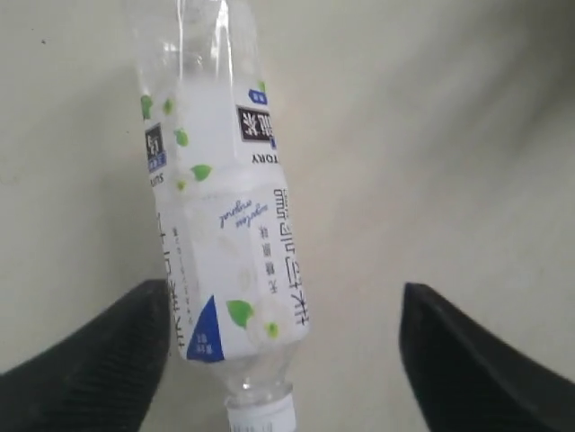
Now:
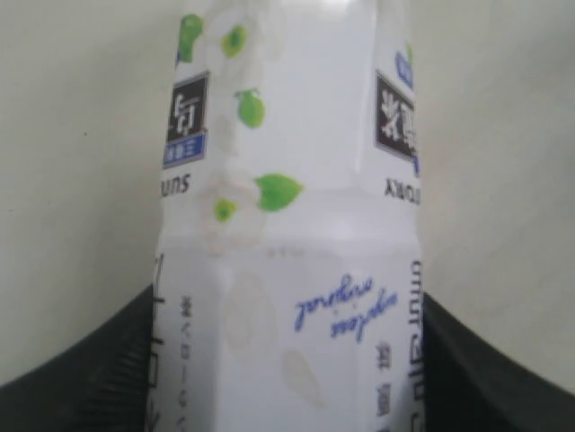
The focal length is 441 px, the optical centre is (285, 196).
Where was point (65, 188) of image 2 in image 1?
[114, 165]
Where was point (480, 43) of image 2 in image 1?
[363, 68]
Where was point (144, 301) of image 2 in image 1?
on the gripper
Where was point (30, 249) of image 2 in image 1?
[96, 203]
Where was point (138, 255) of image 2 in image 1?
hidden
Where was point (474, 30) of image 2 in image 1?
[360, 60]
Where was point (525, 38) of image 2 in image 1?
[389, 64]
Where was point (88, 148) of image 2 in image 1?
[127, 139]
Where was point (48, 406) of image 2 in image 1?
on the gripper
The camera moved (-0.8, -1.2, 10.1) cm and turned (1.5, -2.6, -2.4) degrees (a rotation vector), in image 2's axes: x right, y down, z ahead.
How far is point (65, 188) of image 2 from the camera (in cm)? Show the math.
Match in image 1: (114, 165)
Lens distortion: small
Without the rotation = (114, 165) rotated by (-1.5, 2.6, 2.4) degrees = (138, 170)
Parallax in x = 138 - 65 = 73 px
Pixels from centre = 138 - 285 = -147 px
Depth = (focal length × move right - pixels from centre × move ahead) / parallax = (441 × (-0.8) - (-147) × 10.1) / 73 = (-352.8 - (-1484.7)) / 73 = 1131.9 / 73 = 15.5 cm
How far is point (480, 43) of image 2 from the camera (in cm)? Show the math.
Match in image 1: (363, 68)
Lens distortion: small
Without the rotation = (363, 68) rotated by (-1.5, 2.6, 2.4) degrees = (388, 83)
Parallax in x = 388 - 480 = -92 px
Pixels from centre = 388 - 285 = 103 px
Depth = (focal length × move right - pixels from centre × move ahead) / parallax = (441 × (-0.8) - 103 × 10.1) / (-92) = (-352.8 - 1040.3) / (-92) = -1393.1 / (-92) = 15.1 cm
